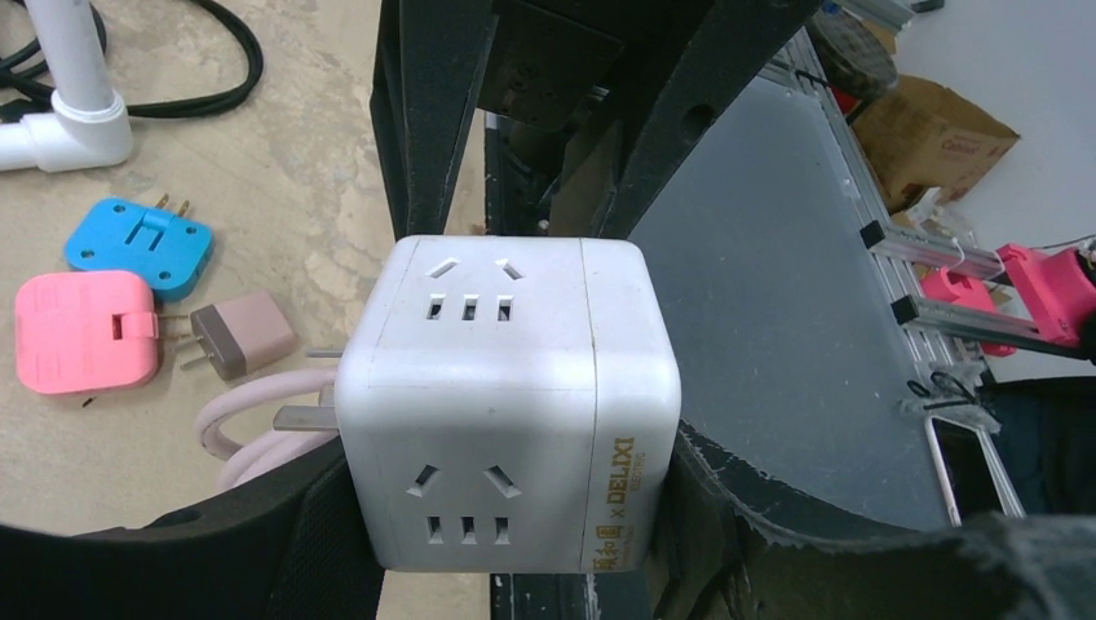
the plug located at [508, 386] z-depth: 8.9 cm
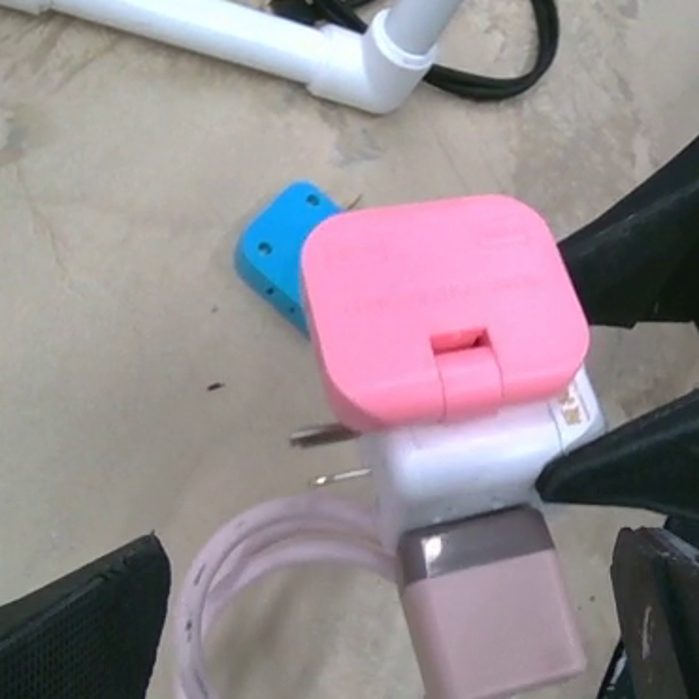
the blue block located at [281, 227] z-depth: 35.6 cm
